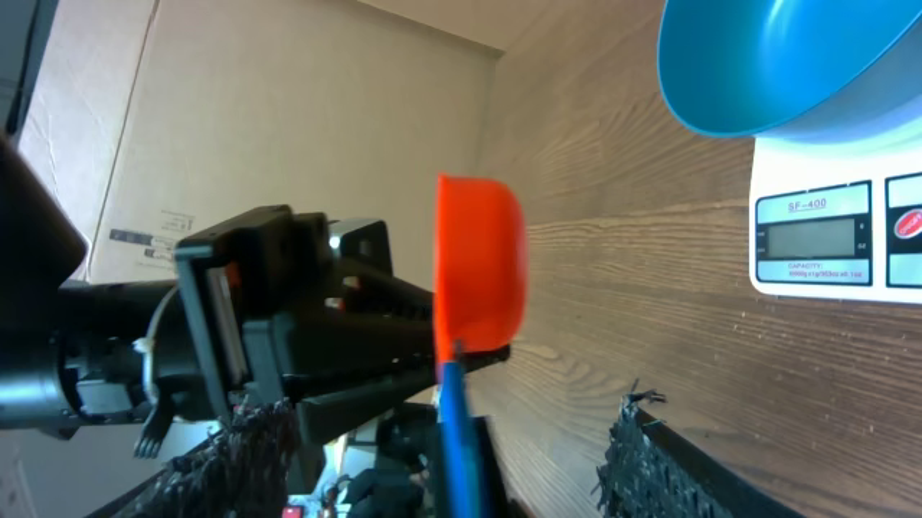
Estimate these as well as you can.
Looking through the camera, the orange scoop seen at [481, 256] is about 13.9 cm away.
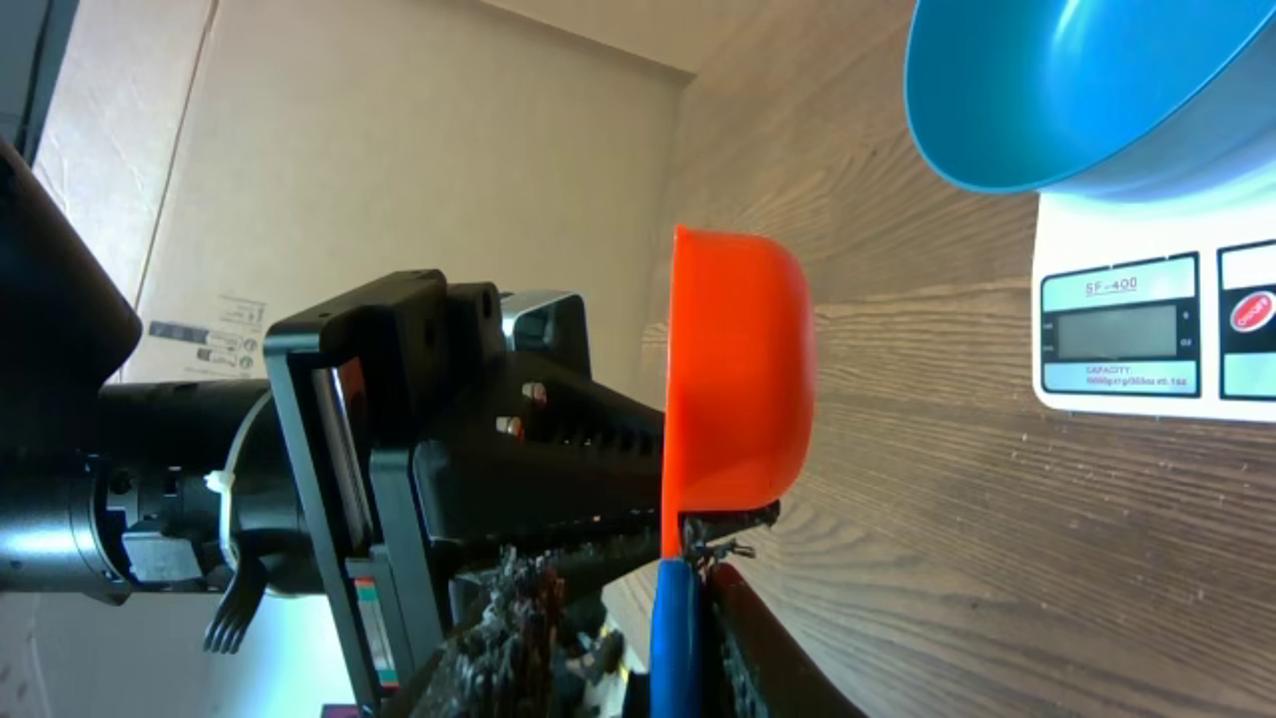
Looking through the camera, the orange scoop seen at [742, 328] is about 11.9 cm away.
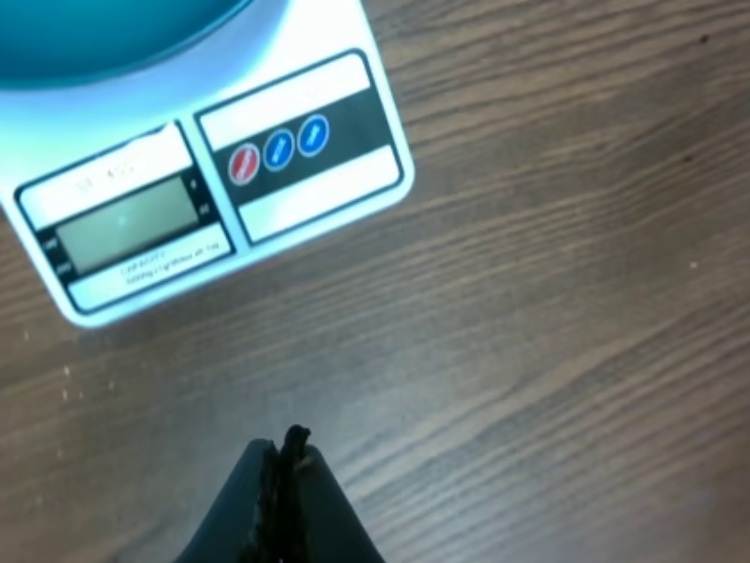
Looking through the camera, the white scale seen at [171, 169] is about 21.7 cm away.
